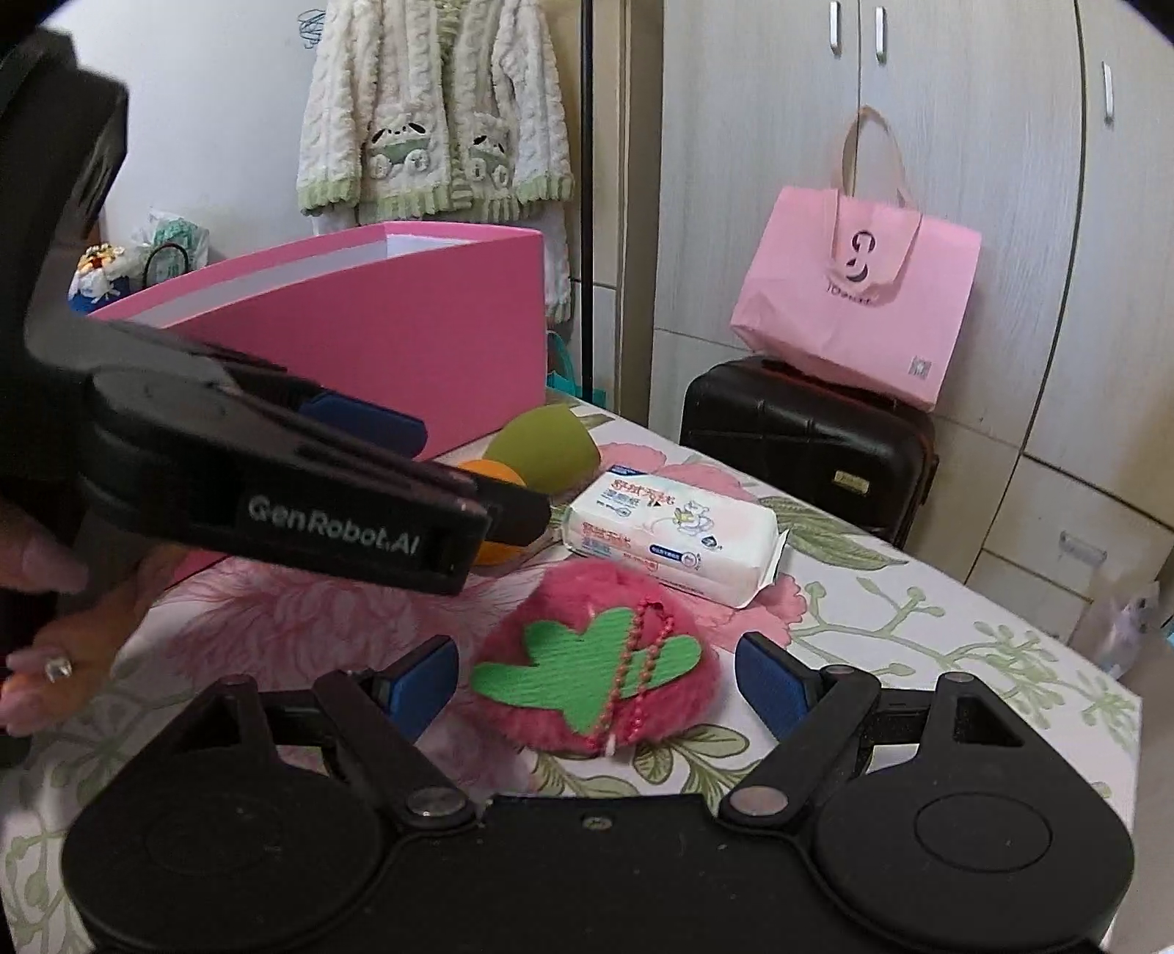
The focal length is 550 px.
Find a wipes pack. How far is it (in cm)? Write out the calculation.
Location: (706, 544)
Endpoints: (577, 498), (777, 567)
Apparent size = √((777 - 577)² + (567 - 498)²) = 212 px
True size ≈ 8.2 cm
Depth = focal length × true size / apparent size = 550 × 8.2 / 212 = 21.3 cm
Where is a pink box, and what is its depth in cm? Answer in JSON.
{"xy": [422, 319], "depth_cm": 24.0}
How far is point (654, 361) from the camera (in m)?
1.048
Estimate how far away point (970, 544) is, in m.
0.777
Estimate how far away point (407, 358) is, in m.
0.245
